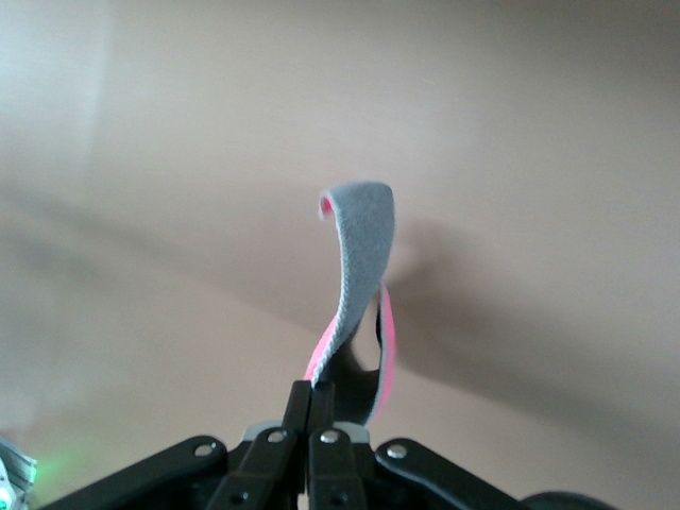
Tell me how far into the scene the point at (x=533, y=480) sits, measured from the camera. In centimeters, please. 45.8 cm
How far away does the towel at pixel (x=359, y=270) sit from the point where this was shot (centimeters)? 19.2 cm
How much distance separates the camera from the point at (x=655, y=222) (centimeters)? 40.2 cm
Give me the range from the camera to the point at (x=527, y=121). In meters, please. 0.432 m
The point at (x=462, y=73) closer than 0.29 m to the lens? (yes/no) no
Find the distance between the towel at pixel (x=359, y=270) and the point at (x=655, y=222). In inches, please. 14.5 in
